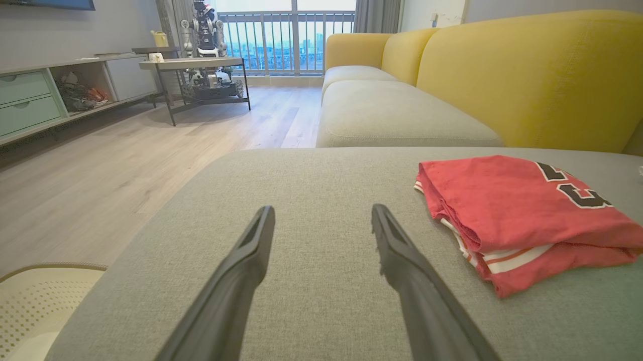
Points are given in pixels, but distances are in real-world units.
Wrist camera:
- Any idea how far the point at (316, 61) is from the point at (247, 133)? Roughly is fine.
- 101 inches
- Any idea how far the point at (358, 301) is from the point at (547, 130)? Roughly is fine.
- 30 inches
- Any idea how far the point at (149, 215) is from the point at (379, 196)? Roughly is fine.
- 37 inches
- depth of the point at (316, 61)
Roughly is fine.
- 147 inches
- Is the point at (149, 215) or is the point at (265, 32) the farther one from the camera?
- the point at (265, 32)
